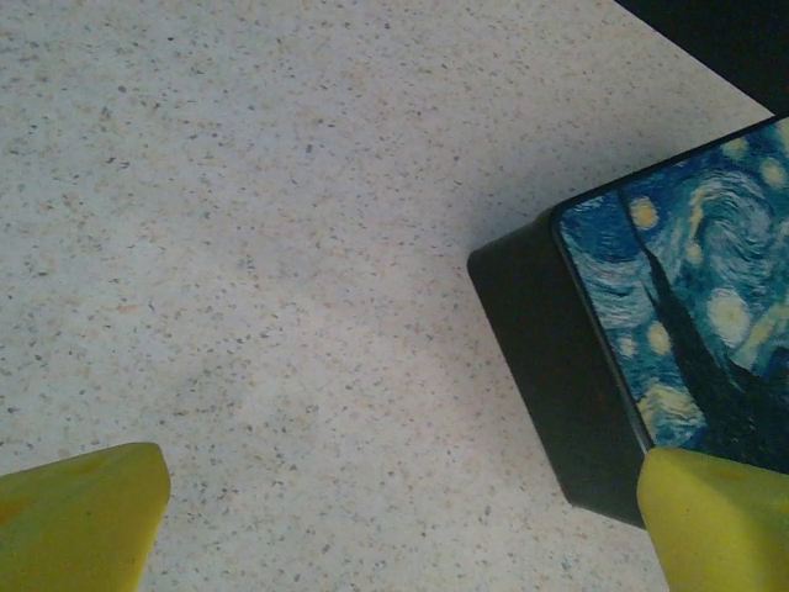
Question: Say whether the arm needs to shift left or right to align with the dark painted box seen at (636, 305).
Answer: right

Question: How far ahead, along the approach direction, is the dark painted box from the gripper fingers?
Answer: 137 mm

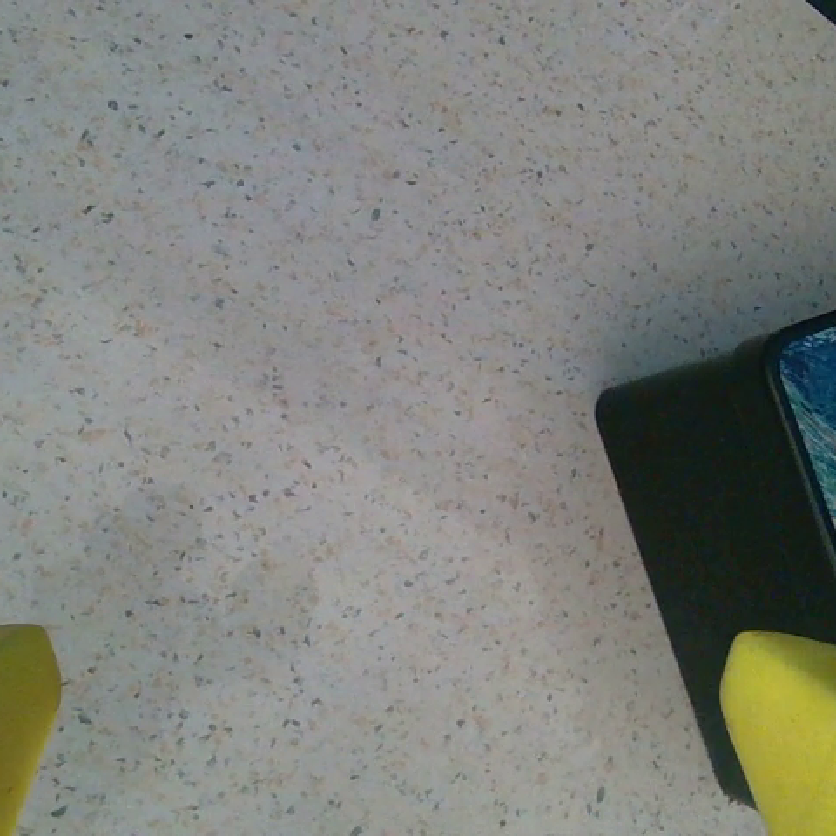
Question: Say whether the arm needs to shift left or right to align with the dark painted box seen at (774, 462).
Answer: right

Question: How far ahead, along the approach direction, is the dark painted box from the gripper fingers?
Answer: 107 mm

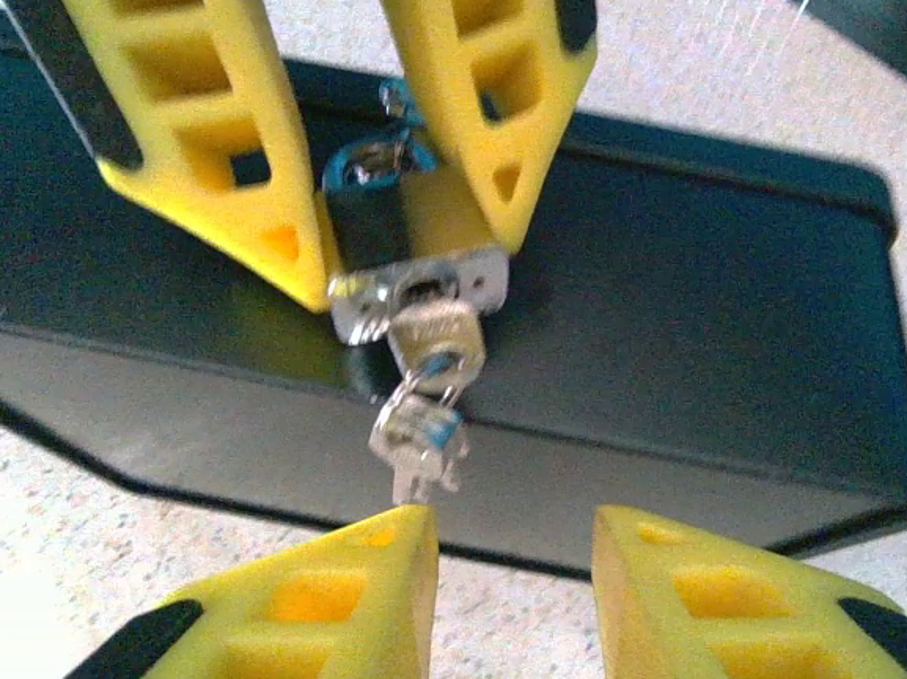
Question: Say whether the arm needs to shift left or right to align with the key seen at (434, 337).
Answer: left

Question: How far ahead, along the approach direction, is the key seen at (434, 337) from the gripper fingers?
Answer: 20 mm

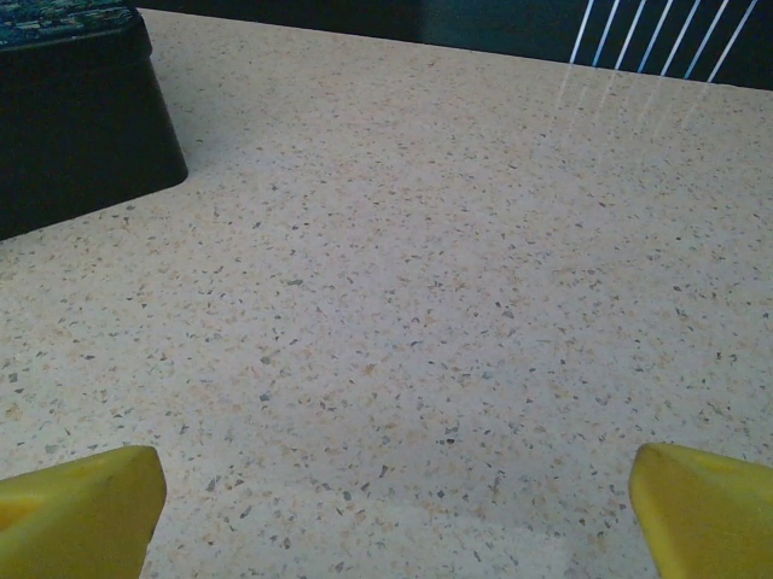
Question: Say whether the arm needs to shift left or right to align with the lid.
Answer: left

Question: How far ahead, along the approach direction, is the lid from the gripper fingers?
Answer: 153 mm

